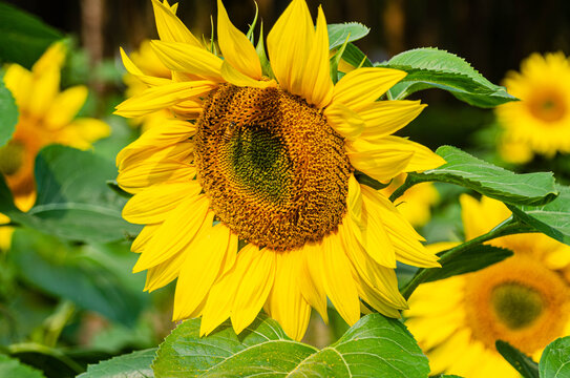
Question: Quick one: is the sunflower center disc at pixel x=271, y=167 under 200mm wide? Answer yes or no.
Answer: Yes

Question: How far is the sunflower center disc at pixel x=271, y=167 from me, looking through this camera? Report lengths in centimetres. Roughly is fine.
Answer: ~72cm

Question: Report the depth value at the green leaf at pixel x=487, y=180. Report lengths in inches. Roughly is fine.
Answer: ~25in

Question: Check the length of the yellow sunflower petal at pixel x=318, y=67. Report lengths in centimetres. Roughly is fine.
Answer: ~7cm

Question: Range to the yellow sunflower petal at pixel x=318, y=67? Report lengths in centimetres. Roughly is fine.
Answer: ~66cm

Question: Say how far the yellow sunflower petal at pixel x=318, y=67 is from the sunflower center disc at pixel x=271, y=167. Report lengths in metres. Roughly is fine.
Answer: ~0.10m

